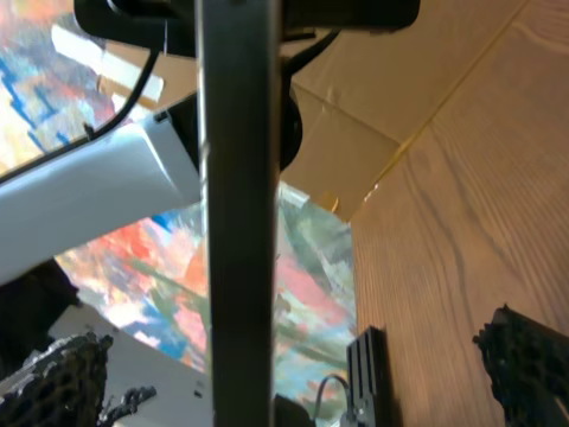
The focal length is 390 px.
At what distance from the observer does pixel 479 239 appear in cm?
44.1

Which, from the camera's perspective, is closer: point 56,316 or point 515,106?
point 56,316

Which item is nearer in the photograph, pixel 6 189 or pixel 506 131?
pixel 6 189

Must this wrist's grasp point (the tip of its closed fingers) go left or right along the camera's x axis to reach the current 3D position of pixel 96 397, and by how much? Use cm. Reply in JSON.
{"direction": "left", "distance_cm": 4.4}

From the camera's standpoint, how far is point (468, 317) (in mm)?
399

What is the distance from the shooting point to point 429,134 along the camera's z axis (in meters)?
0.684

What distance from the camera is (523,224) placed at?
391mm

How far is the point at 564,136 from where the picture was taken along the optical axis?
1.292 ft

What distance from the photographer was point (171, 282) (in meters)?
1.074

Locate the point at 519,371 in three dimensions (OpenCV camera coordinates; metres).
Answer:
(0.050, 0.033, 0.081)

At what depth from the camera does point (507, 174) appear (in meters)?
0.445

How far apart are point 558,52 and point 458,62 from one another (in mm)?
209

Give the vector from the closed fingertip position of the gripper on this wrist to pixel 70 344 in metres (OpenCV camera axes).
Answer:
(-0.046, -0.005, -0.011)

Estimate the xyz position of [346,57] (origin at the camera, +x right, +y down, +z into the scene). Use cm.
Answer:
(11.1, -27.9, 68.7)

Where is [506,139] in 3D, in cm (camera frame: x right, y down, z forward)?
(27.7, -9.2, 47.8)

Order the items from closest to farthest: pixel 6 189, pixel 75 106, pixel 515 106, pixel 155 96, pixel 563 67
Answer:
pixel 6 189 → pixel 563 67 → pixel 515 106 → pixel 155 96 → pixel 75 106

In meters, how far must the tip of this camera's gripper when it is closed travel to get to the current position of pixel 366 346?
0.459

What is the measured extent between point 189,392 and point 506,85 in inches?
21.66

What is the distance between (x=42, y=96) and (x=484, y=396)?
933 millimetres

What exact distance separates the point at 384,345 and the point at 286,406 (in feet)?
0.642

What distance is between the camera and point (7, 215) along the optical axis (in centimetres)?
22.2

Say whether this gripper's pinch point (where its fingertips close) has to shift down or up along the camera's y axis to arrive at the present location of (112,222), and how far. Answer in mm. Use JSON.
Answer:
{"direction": "up", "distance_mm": 29}

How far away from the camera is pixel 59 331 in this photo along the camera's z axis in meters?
0.288

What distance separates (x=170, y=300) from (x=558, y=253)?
989 millimetres

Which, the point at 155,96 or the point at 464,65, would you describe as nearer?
the point at 464,65

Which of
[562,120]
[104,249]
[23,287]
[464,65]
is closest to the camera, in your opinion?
[23,287]

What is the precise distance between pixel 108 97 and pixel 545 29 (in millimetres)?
767
